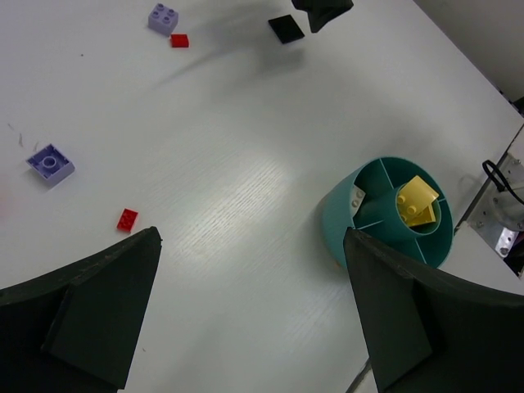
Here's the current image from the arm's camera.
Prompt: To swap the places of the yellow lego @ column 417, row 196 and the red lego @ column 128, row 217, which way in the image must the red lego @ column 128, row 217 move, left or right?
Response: right

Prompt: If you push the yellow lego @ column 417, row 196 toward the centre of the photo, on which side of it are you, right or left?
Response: right

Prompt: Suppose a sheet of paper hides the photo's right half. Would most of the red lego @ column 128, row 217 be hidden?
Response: no

